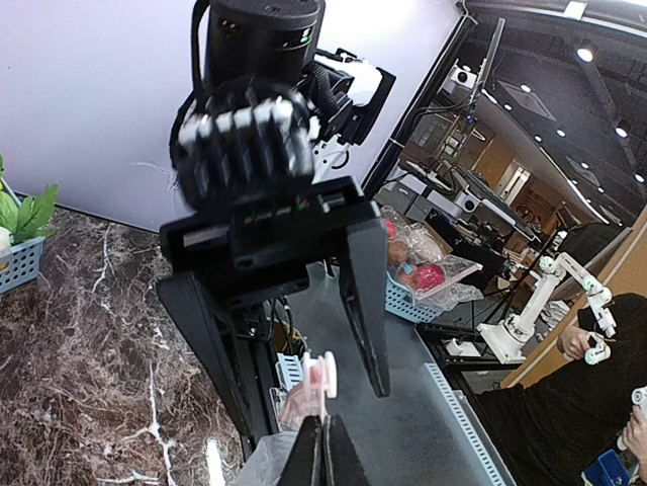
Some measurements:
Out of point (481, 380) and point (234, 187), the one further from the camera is point (481, 380).
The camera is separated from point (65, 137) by 55cm.
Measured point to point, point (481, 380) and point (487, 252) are 302cm apart.
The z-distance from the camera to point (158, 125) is 60cm.
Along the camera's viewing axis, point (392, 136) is 74cm out.
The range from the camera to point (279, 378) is 51cm.
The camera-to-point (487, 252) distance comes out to 344cm.
